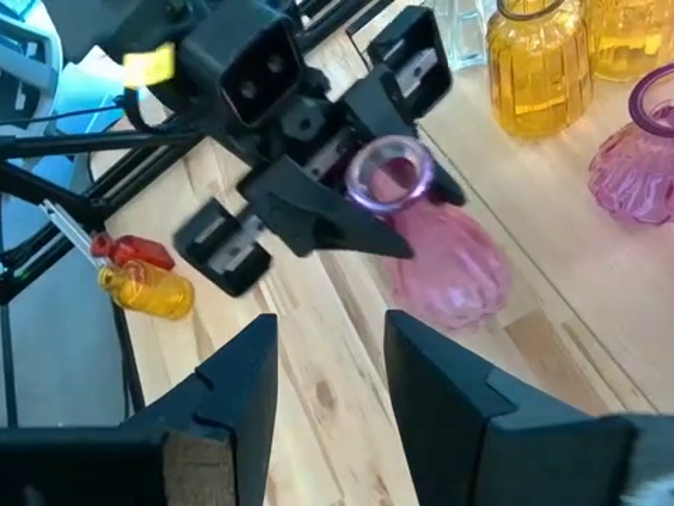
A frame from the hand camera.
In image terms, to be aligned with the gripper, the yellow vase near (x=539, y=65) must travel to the left.
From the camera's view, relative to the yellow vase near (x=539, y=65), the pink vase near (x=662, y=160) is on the right.
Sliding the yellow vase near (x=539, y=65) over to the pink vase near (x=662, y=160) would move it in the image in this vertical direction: down.
